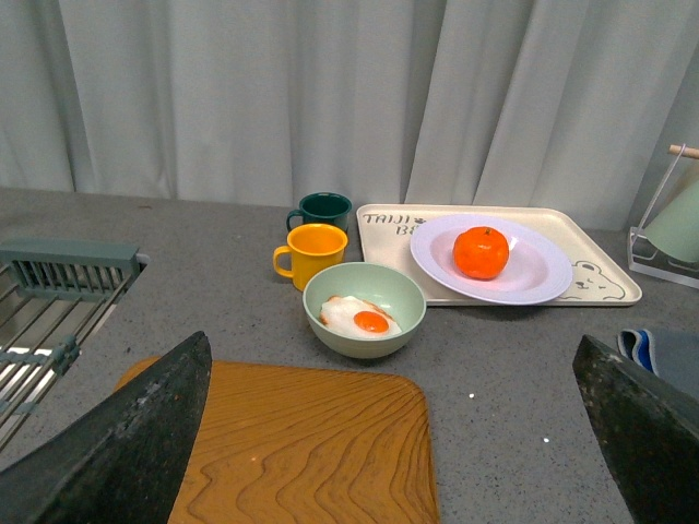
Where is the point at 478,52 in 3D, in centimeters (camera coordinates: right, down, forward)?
(18.6, -30.9, 61.9)

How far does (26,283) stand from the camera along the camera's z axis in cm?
64.0

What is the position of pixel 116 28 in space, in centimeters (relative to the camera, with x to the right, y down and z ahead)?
(-33.4, -34.5, 62.1)

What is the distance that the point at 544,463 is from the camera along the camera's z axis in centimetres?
38.0

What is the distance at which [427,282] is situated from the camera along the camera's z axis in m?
0.60

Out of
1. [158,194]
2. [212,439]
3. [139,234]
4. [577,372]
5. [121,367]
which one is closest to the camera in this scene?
[577,372]

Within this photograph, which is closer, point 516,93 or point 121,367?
point 121,367

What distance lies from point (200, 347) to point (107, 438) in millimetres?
28

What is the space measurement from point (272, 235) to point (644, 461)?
64.5 centimetres

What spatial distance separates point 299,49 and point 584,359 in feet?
2.15

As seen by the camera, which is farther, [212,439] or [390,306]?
[390,306]

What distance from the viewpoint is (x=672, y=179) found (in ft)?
2.18

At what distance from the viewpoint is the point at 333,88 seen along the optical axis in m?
0.66

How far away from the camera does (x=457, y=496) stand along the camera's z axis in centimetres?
35.2

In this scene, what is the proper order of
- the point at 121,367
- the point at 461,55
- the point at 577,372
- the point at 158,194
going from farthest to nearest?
the point at 158,194
the point at 461,55
the point at 121,367
the point at 577,372

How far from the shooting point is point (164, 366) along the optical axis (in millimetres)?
84

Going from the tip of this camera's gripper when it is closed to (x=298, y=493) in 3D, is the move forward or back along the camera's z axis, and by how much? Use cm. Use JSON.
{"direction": "forward", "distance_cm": 23.5}

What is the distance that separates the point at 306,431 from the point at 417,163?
47.9 cm

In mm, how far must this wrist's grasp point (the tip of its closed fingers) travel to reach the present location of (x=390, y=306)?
422

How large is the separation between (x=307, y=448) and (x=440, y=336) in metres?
0.22

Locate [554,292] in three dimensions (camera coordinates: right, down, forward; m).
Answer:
(0.263, 0.030, 0.556)

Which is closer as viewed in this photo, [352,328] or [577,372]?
[577,372]

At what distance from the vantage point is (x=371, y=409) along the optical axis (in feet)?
1.33

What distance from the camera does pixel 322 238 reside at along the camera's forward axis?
22.84 inches

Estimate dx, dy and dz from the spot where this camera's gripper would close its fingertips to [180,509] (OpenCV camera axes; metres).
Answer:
(-0.136, 0.161, 0.221)

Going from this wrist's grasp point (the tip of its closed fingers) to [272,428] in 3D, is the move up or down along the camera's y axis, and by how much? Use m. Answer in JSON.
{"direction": "down", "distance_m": 0.122}

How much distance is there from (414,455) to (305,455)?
93 mm
